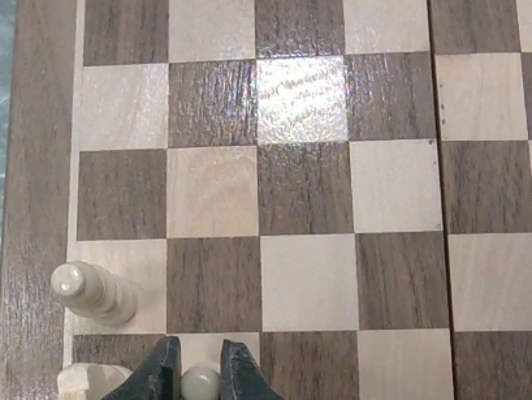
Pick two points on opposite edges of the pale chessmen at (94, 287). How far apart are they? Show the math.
True span ≈ 1.4 cm
Edges: (85, 316), (102, 267)
Apparent span = √((102 - 85)² + (316 - 267)²) = 52 px
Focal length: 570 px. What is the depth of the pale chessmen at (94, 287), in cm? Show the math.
Distance from the camera = focal length · true span / apparent span = 570 · 1.4 / 52 = 15.3 cm
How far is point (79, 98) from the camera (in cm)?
19.2
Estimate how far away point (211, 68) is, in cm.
19.1
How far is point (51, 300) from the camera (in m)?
0.182
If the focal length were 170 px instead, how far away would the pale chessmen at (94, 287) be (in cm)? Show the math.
Distance from the camera = focal length · true span / apparent span = 170 · 1.4 / 52 = 4.6 cm
